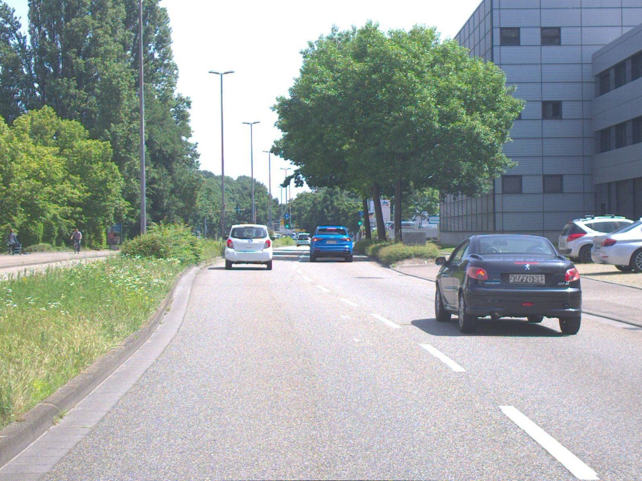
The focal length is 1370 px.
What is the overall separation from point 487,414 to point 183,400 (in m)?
2.70

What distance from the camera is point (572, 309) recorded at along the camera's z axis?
1780 centimetres

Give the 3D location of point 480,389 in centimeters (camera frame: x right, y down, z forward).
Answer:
(150, 139, 1291)

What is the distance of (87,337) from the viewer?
1447cm

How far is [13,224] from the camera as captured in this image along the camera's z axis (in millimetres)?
79390

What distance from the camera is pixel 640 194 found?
241 feet

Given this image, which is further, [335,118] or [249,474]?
[335,118]

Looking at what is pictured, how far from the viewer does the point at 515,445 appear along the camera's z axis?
958 cm

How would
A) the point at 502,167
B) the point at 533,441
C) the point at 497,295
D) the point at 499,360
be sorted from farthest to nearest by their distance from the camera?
1. the point at 502,167
2. the point at 497,295
3. the point at 499,360
4. the point at 533,441

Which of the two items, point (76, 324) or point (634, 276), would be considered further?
point (634, 276)

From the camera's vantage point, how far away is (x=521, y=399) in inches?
483

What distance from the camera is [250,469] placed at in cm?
859

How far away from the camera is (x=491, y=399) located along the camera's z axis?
1233 centimetres

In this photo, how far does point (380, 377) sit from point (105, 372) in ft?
9.17

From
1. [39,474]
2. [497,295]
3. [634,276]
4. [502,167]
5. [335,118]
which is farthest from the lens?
[502,167]

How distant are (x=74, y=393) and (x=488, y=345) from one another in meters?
7.45

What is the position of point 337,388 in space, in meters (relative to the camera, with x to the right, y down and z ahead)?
(0.15, 1.39, 12.93)

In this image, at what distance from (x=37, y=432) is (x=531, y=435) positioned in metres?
3.58

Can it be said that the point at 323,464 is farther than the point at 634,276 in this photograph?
No

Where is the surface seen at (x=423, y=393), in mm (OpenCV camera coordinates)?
(938, 1395, 12605)

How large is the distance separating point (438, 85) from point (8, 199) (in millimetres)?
26664

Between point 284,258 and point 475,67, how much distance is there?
23.4 metres

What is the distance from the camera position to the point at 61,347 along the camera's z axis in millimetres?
13442
